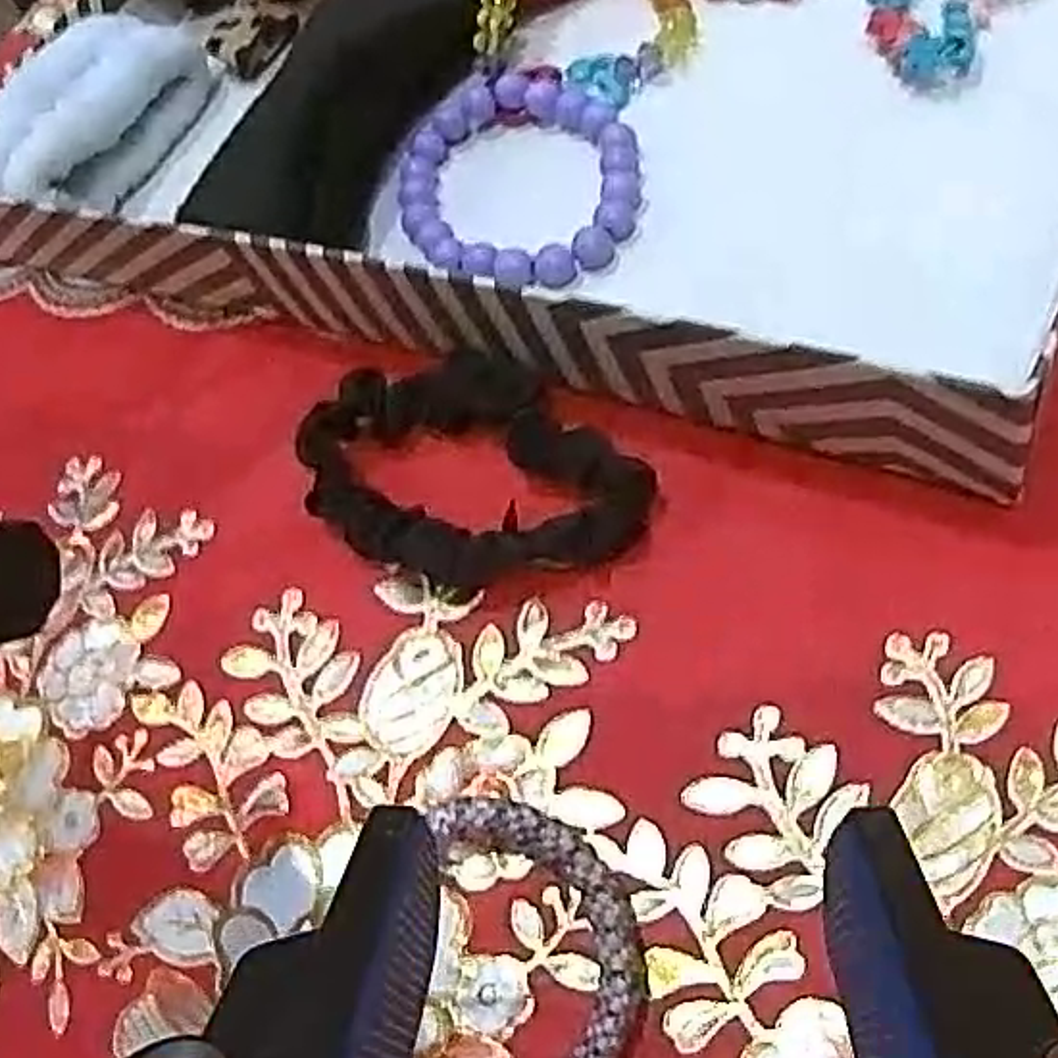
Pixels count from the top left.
Looking at the picture, what's the actual width of the black scrunchie? Reply in plain English.
=> Approximately 4.7cm.
how far away is the striped tray @ <841, 404> from the black scrunchie @ <466, 397>
Reply in plain English.
=> ~8.2cm
Camera distance of the striped tray? Reply in plain English.
=> Somewhere near 20.9cm.
